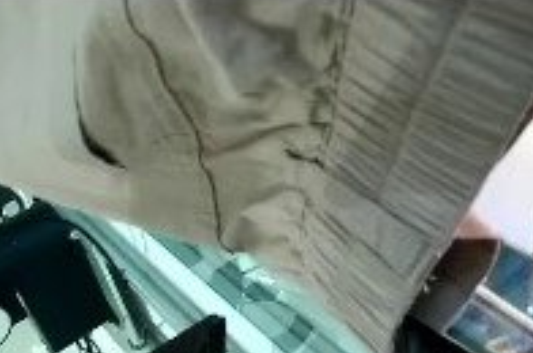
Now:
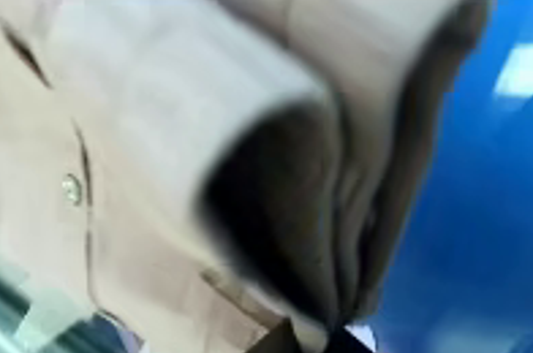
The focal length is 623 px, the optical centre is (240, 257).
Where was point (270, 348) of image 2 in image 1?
on the gripper
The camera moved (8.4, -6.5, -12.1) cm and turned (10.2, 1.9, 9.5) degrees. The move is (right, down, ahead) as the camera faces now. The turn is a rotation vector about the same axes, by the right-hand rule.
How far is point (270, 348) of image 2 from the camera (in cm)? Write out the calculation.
Match in image 1: it moves with the camera, so can't triangulate
Depth by eye ≈ 13.5 cm
